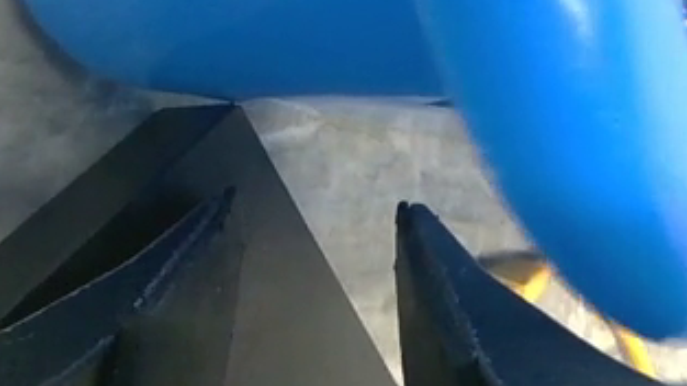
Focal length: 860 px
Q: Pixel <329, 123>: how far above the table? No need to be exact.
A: 0 millimeters
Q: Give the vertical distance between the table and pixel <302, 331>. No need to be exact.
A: 25 millimeters
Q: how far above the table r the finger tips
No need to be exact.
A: 40 millimeters
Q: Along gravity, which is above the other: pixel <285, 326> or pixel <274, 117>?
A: Pixel <285, 326>
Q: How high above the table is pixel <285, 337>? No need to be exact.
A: 25 millimeters
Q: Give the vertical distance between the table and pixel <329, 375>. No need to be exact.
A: 25 millimeters
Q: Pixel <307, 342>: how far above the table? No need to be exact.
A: 25 millimeters
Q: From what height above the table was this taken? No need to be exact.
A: 147 millimeters
